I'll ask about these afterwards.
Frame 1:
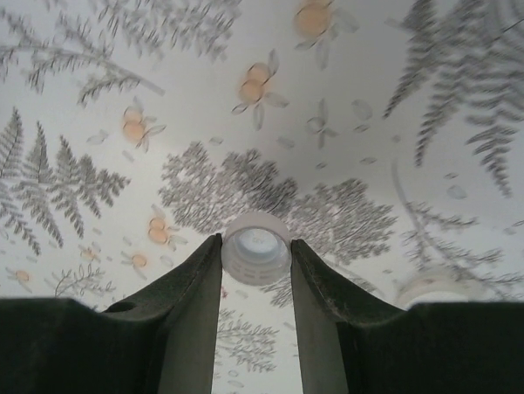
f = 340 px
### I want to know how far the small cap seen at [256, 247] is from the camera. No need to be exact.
0.16 m

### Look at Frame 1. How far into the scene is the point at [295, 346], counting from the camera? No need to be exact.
0.22 m

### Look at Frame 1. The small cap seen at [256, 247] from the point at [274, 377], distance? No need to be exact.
0.13 m

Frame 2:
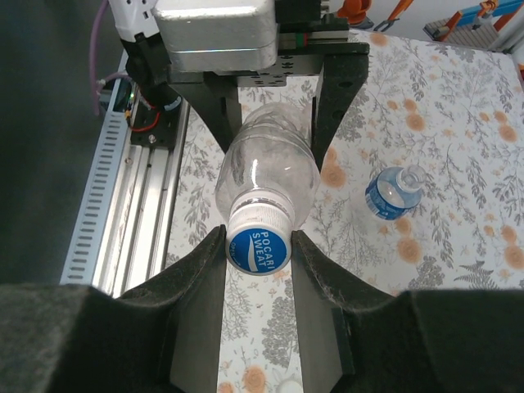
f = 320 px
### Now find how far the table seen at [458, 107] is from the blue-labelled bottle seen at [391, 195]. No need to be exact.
0.39 m

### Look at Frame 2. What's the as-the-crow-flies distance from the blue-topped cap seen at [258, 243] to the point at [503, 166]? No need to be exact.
0.67 m

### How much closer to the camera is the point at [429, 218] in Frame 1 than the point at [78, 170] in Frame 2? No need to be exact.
0.33 m

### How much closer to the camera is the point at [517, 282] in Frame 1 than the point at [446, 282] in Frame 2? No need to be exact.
0.34 m

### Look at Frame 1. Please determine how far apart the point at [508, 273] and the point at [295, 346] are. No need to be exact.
0.13 m

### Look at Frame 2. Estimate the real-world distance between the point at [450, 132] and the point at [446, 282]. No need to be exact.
0.30 m

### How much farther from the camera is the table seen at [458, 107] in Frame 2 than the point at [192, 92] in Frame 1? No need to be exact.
0.51 m

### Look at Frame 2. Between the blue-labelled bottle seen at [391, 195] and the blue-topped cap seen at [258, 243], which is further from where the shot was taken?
the blue-labelled bottle

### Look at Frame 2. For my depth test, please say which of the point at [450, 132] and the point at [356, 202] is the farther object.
the point at [450, 132]

